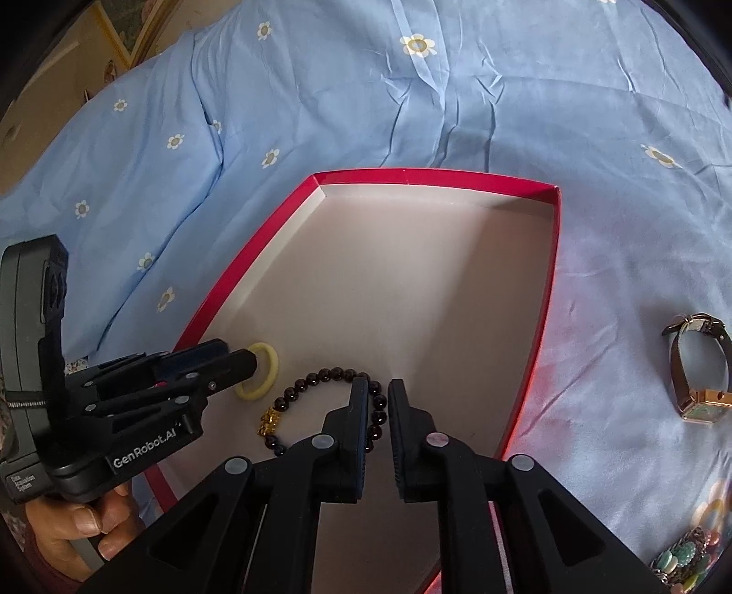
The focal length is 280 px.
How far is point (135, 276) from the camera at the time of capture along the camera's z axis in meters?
0.440

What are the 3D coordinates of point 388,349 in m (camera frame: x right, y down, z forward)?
(0.009, 0.019, 0.148)

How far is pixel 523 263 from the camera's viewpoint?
143mm

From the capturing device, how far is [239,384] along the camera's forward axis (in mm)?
164

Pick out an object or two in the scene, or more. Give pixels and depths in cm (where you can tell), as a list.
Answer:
- shallow red-rimmed box [547,293]: 10.9 cm
- wristwatch [700,370]
- bed [526,92]

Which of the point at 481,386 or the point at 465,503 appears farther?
the point at 481,386

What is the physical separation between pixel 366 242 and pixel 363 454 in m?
0.154

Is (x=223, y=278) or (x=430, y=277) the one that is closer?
(x=430, y=277)

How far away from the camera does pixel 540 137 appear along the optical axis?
201mm

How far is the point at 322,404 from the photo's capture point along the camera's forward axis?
143 mm

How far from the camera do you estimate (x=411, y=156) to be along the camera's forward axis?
11.45 inches

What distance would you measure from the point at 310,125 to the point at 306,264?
336 mm

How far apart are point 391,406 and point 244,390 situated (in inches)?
4.34

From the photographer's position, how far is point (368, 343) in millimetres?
154

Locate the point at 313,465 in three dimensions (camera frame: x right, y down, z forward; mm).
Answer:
(-15, 40, 65)

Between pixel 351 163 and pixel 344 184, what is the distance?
0.128 meters

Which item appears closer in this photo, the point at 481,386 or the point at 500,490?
the point at 500,490

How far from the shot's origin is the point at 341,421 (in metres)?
0.089
